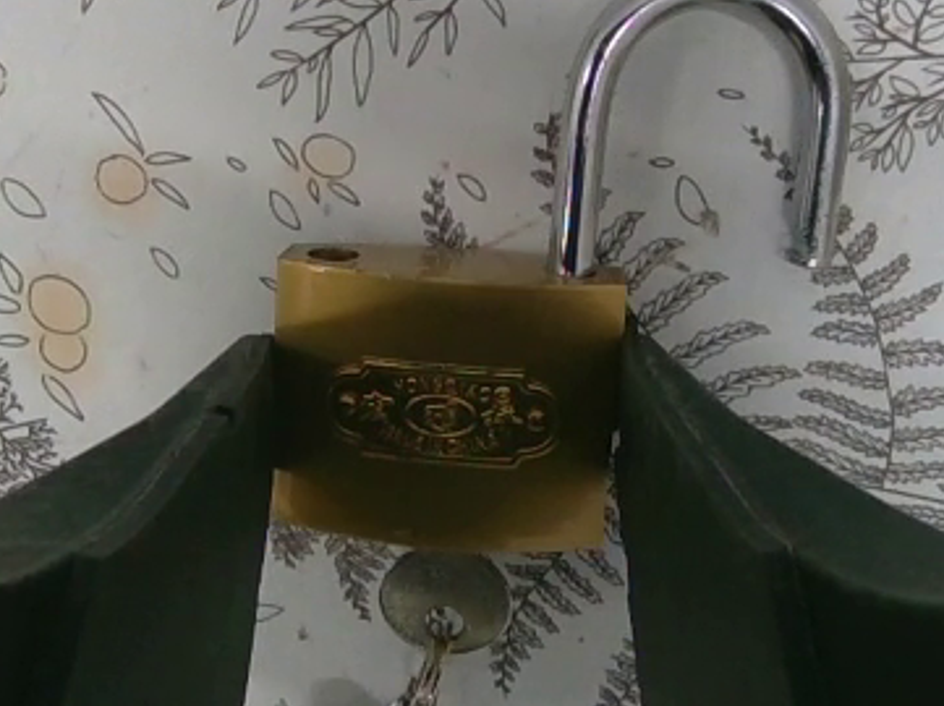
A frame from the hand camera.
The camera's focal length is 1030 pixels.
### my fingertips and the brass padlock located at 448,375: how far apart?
0.013 m

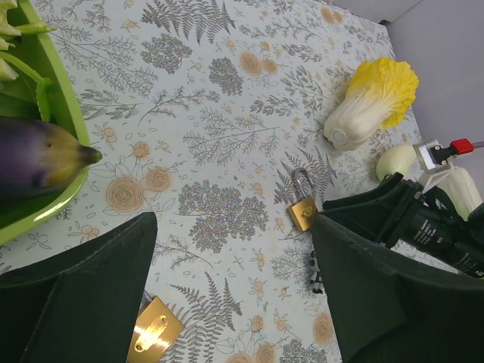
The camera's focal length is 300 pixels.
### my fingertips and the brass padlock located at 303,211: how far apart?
0.302 m

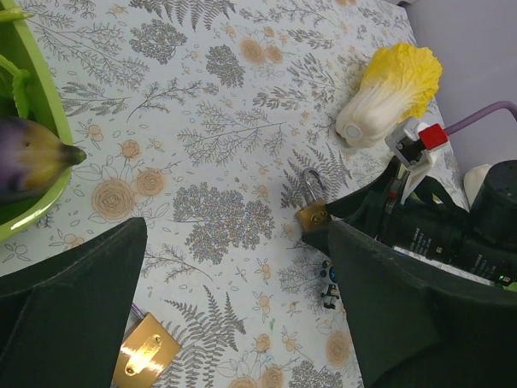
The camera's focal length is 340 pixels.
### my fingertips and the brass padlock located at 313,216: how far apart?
0.303 m

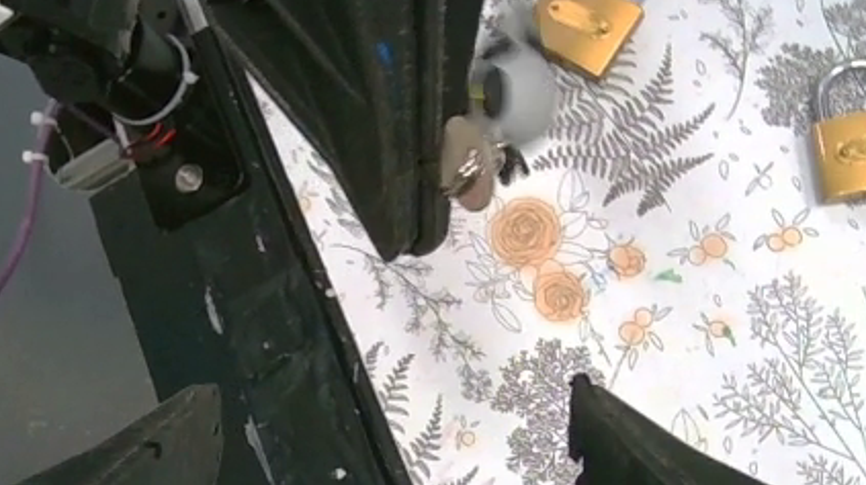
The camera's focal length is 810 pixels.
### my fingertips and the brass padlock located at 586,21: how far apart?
0.355 m

